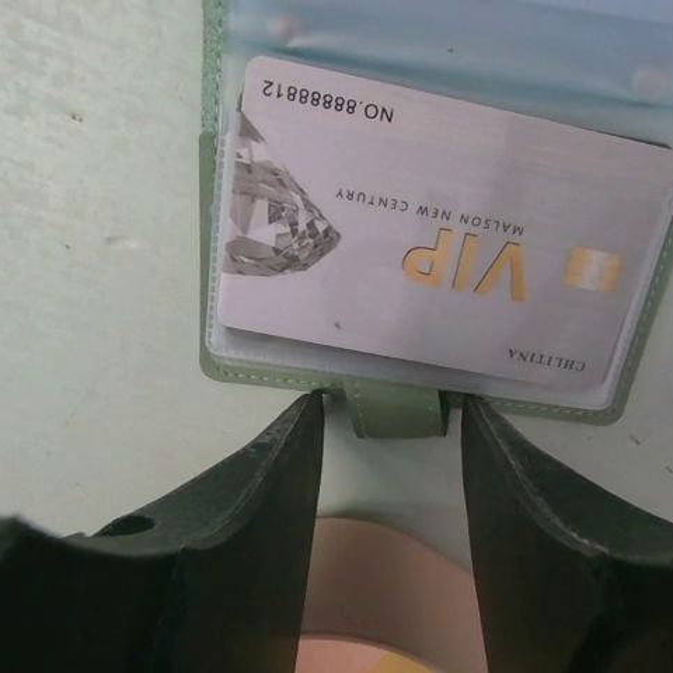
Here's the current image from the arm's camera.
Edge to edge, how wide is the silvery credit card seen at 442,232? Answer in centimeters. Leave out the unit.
5.4
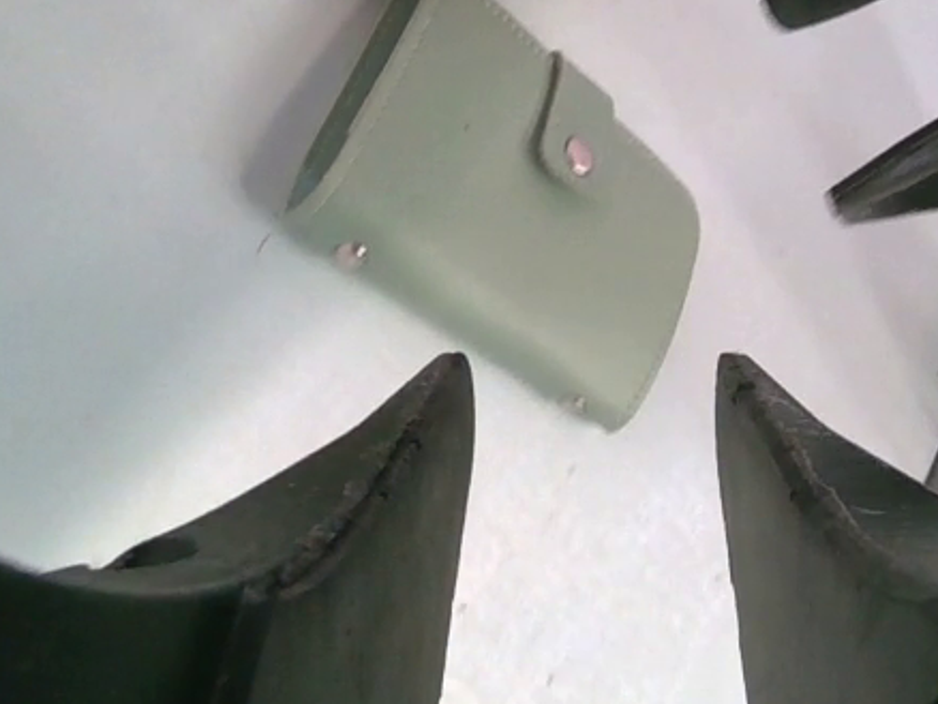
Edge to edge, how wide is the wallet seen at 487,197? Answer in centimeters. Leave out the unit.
10.6
